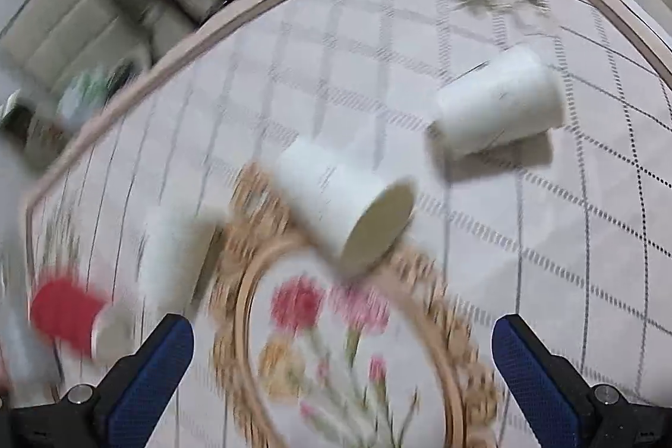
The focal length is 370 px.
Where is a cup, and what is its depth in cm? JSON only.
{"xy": [355, 213], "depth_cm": 23.0}
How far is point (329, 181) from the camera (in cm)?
24.6
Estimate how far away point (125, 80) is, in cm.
91.3
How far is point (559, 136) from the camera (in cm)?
26.8
